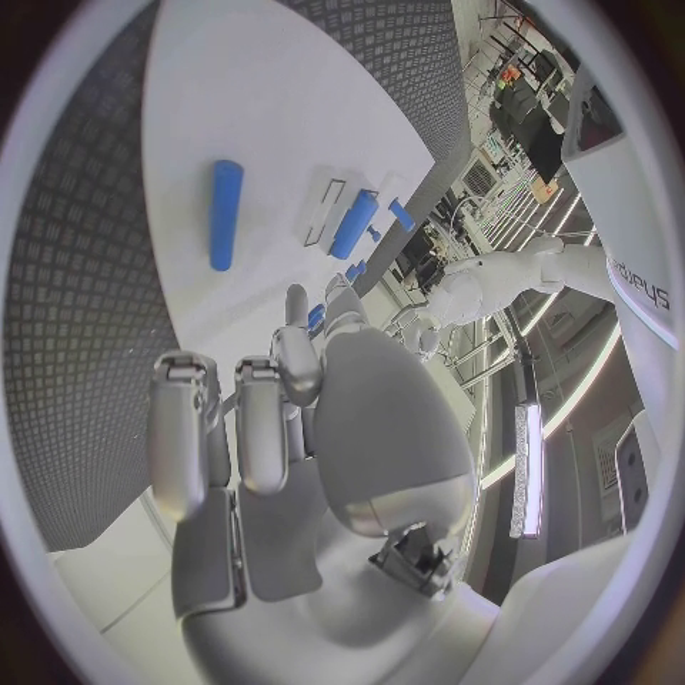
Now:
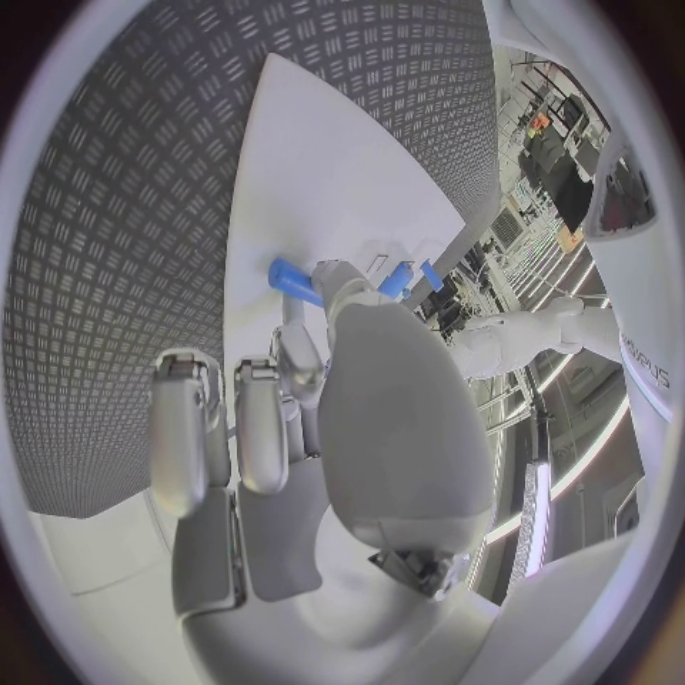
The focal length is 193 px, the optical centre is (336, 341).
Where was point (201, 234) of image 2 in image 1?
[121, 173]
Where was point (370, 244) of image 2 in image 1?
[325, 172]
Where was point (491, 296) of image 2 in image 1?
[467, 242]
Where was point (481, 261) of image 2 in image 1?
[455, 210]
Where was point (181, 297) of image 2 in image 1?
[111, 255]
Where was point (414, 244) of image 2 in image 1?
[379, 178]
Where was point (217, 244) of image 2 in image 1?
[140, 182]
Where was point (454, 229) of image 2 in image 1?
[424, 167]
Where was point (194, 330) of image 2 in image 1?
[133, 295]
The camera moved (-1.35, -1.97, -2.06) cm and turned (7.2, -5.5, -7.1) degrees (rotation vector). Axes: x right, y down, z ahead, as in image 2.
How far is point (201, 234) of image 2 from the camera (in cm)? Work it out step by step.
Match in image 1: (121, 173)
Lens distortion: too large to triangulate
Estimated depth ~ 7.2 cm
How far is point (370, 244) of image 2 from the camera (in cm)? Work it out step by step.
Match in image 1: (325, 172)
Lens distortion: too large to triangulate
Estimated depth ~ 16.1 cm
